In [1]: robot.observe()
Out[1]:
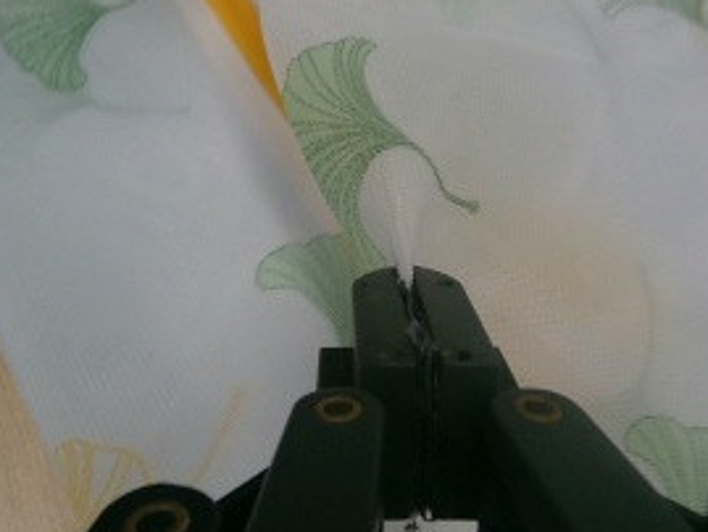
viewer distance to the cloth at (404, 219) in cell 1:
14 cm
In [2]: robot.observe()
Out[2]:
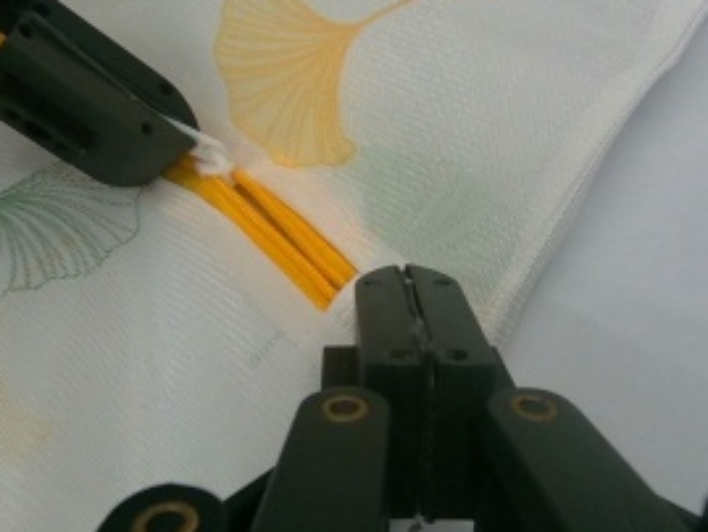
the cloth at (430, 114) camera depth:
13 cm
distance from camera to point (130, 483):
11 cm
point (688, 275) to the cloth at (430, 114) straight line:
6 cm
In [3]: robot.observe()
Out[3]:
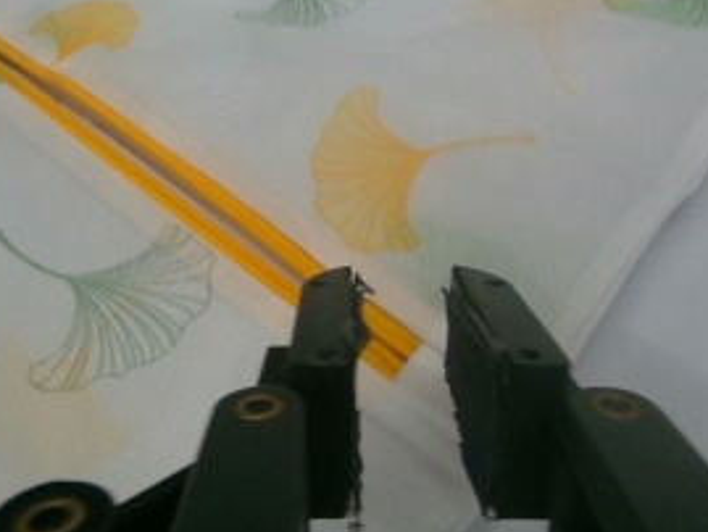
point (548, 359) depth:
8 cm
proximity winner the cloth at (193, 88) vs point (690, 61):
Point (690, 61)
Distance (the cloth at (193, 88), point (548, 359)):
17 cm
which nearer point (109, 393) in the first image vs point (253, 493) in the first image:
Point (253, 493) in the first image
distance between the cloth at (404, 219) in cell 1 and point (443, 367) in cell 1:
6 cm
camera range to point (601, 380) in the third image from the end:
13 cm
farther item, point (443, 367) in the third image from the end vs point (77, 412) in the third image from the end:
Point (77, 412) in the third image from the end
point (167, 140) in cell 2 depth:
12 cm
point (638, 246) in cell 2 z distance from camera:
11 cm
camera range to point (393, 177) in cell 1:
15 cm
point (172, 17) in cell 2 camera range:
16 cm
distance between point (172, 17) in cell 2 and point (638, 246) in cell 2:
13 cm
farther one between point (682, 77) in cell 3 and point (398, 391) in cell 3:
Point (682, 77) in cell 3
